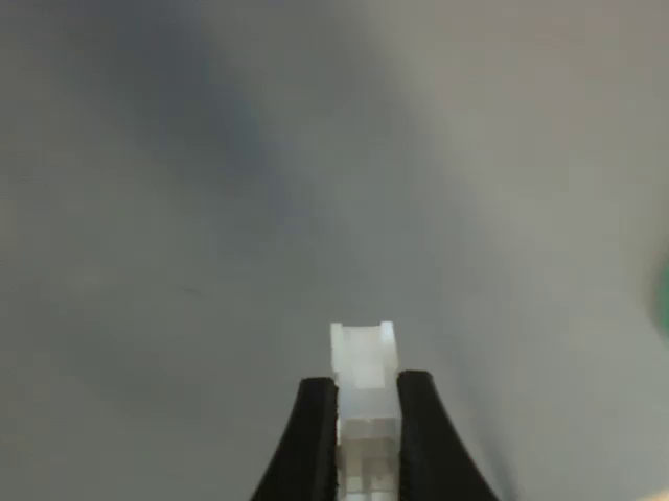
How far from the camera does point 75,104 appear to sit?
14.1 cm

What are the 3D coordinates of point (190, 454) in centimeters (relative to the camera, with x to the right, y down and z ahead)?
(-4.5, 6.3, 19.7)

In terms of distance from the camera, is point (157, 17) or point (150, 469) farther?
point (150, 469)

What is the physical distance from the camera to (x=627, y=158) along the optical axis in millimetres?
151

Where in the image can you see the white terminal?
(364, 359)

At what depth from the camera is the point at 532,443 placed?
0.653 feet

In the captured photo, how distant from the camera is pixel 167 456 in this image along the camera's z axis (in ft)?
0.647

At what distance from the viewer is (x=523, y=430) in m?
0.196

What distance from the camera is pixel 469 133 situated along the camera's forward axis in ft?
0.481

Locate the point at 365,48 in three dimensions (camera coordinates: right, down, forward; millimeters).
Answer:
(6, -43, 136)

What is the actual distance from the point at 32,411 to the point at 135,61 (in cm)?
11.2

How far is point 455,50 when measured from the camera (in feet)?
0.449

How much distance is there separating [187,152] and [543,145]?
0.083 meters

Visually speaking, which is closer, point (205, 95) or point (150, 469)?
point (205, 95)

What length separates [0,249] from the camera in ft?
0.523

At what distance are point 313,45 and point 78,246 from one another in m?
0.077

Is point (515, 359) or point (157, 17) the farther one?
point (515, 359)

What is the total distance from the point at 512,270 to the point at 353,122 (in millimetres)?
59
